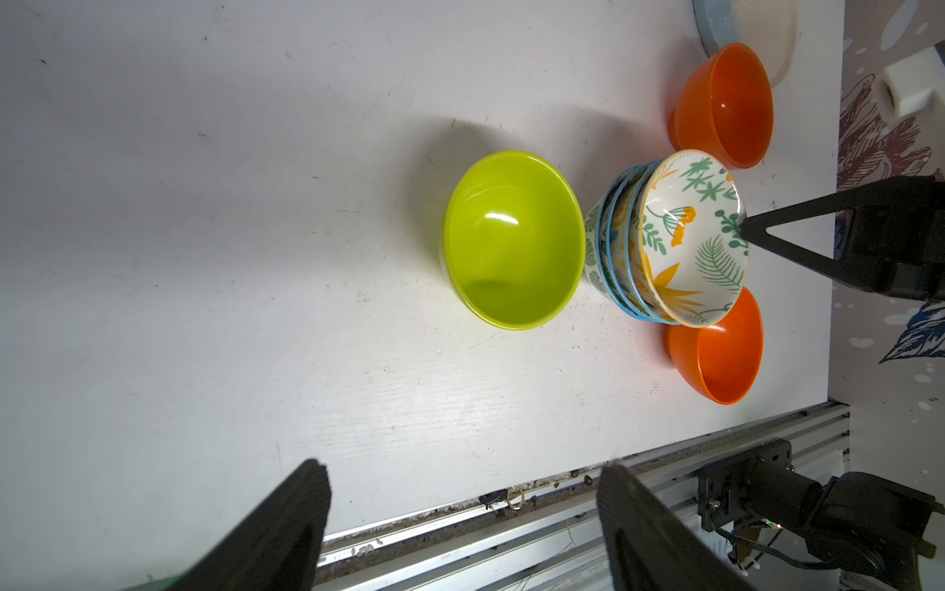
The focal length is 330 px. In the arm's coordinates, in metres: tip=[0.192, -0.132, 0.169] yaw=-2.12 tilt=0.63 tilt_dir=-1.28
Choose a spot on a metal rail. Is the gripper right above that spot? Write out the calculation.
Metal rail: pixel (511, 532)
Going straight down, the gripper lands at: (372, 362)
Error right in the image ~ 0.116 m
Error up in the image ~ -0.149 m
Image right, in the arm's axes = (cos(yaw), sin(yaw)) = (cos(-2.12), sin(-2.12)) = (-0.522, -0.853)
Image up, in the arm's axes = (-sin(yaw), cos(yaw)) = (0.853, -0.522)
Move = error right * image right + error up * image up = 0.116 * (-0.522, -0.853) + (-0.149) * (0.853, -0.522) = (-0.188, -0.021) m
Goal = tip + move = (0.192, -0.132) + (-0.188, -0.021) = (0.004, -0.153) m
Distance to move = sqrt((-0.188)**2 + (-0.021)**2) = 0.189 m
Lined up (within 0.02 m)? 0.189 >= 0.02, so no
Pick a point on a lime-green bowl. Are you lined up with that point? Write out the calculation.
Lime-green bowl: pixel (511, 240)
Going straight down, the gripper lands at: (372, 362)
Error right in the image ~ 0.105 m
Error up in the image ~ 0.084 m
Image right, in the arm's axes = (cos(yaw), sin(yaw)) = (cos(-2.12), sin(-2.12)) = (-0.522, -0.853)
Image up, in the arm's axes = (-sin(yaw), cos(yaw)) = (0.853, -0.522)
Move = error right * image right + error up * image up = 0.105 * (-0.522, -0.853) + 0.084 * (0.853, -0.522) = (0.017, -0.133) m
Goal = tip + move = (0.192, -0.132) + (0.017, -0.133) = (0.209, -0.265) m
Distance to move = sqrt(0.017**2 + (-0.133)**2) = 0.134 m
Lined up (within 0.02 m)? 0.134 >= 0.02, so no
